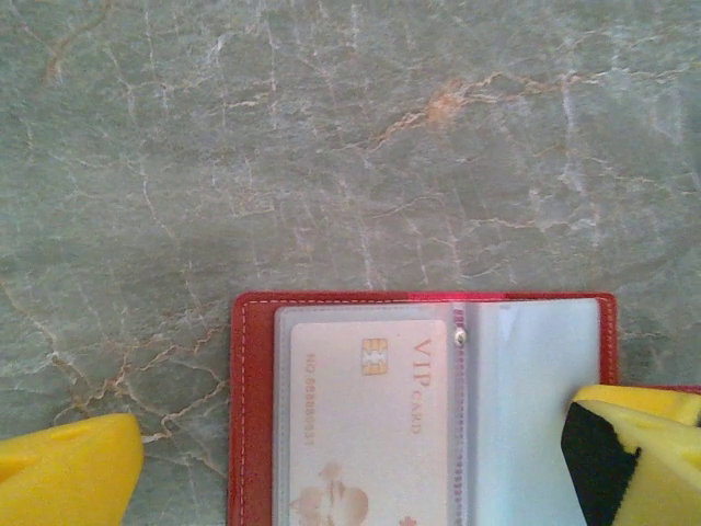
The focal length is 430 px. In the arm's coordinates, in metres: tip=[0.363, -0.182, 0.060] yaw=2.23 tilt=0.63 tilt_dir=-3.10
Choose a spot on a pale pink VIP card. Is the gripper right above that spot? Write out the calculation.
Pale pink VIP card: at (368, 380)
Where the gripper would land: (298, 383)
Offset right in the image ≈ 0.023 m
Offset up in the image ≈ -0.001 m
Image right, in the arm's axes = (cos(yaw), sin(yaw)) = (cos(2.23), sin(2.23)) = (-0.612, 0.790)
Image up, in the arm's axes = (-sin(yaw), cos(yaw)) = (-0.790, -0.612)
Move = offset right × image right + offset up × image up = 0.023 × (-0.612, 0.790) + (-0.001) × (-0.790, -0.612) = (-0.013, 0.019) m
Goal = tip + move = (0.363, -0.182) + (-0.013, 0.019) = (0.350, -0.163) m
Distance to move = √((-0.013)² + 0.019²) = 0.023 m
Lined up (within 0.02 m)? 0.023 ≥ 0.02, so no
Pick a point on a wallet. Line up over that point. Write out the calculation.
Wallet: at (388, 408)
Where the gripper would land: (298, 383)
Offset right in the image ≈ 0.030 m
Offset up in the image ≈ -0.010 m
Image right, in the arm's axes = (cos(yaw), sin(yaw)) = (cos(2.23), sin(2.23)) = (-0.612, 0.790)
Image up, in the arm's axes = (-sin(yaw), cos(yaw)) = (-0.790, -0.612)
Move = offset right × image right + offset up × image up = 0.030 × (-0.612, 0.790) + (-0.010) × (-0.790, -0.612) = (-0.010, 0.030) m
Goal = tip + move = (0.363, -0.182) + (-0.010, 0.030) = (0.353, -0.152) m
Distance to move = √((-0.010)² + 0.030²) = 0.032 m
Lined up already (within 0.02 m)? 0.032 ≥ 0.02, so no
